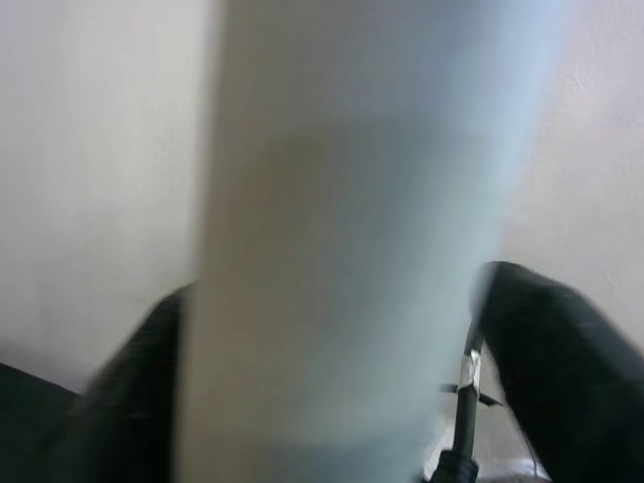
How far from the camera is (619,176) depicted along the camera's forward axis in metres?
0.344

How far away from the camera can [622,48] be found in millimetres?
312

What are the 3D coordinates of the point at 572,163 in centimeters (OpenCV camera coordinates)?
(20.7, -6.5, 34.4)

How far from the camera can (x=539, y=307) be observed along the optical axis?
0.244ft

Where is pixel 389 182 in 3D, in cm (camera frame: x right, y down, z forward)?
(1.6, -1.5, 10.4)

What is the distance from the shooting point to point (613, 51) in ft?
1.026

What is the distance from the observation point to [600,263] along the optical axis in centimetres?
36.6

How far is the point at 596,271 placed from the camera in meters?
0.368

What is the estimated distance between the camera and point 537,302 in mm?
75

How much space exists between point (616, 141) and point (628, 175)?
0.105 ft

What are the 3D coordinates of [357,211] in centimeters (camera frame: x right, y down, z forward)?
(0.7, -0.7, 9.3)

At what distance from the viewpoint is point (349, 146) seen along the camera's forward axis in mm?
102

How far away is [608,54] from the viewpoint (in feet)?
1.028
